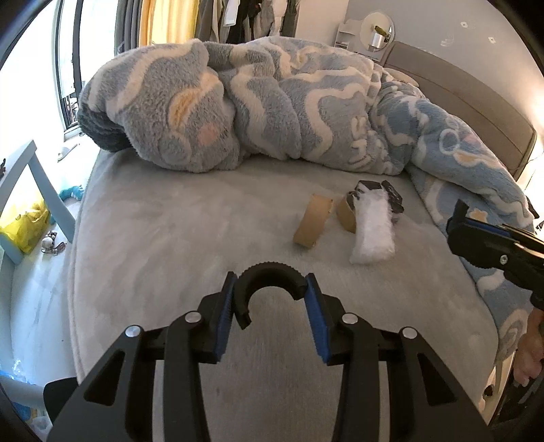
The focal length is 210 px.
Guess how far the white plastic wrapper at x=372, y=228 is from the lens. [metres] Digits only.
0.162

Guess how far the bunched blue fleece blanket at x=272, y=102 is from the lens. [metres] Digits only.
0.203

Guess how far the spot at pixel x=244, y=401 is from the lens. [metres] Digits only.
0.086

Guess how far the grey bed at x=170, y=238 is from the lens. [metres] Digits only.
0.157

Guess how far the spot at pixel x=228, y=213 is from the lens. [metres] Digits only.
0.193

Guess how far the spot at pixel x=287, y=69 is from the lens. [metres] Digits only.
0.227

